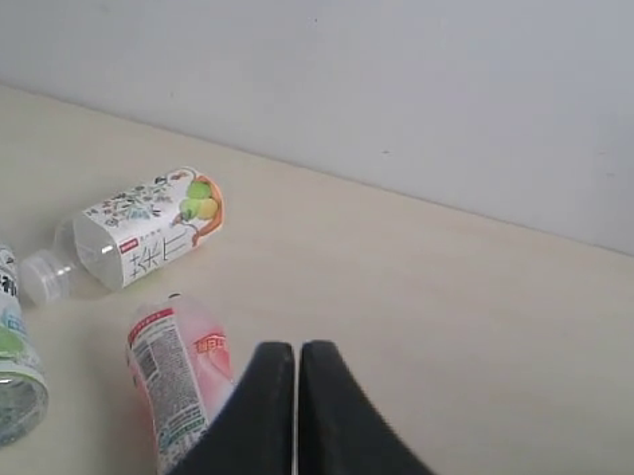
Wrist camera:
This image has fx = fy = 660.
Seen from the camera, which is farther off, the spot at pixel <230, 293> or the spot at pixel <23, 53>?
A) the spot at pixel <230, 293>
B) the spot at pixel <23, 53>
B
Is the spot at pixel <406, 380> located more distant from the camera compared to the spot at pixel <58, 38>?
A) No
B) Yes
A
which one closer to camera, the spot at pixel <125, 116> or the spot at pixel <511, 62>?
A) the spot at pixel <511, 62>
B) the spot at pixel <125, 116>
A
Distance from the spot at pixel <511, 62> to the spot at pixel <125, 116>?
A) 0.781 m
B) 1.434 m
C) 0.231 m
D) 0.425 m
D
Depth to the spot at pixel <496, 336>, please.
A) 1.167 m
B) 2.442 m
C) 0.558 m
C
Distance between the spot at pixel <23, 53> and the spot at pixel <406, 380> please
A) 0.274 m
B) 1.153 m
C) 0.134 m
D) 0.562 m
D
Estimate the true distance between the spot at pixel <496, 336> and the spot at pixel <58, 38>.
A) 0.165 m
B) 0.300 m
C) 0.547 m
C
